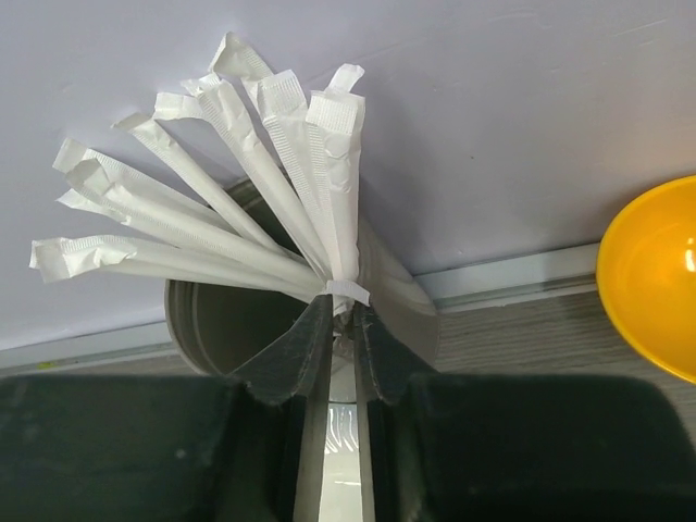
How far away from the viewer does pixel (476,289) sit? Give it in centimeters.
around 31 centimeters
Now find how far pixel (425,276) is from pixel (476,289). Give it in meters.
around 0.04 meters
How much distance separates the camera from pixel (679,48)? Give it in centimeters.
around 15 centimeters
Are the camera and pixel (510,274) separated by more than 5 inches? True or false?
true
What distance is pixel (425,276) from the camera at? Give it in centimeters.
around 34 centimeters
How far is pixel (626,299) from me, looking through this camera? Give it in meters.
around 0.24 meters
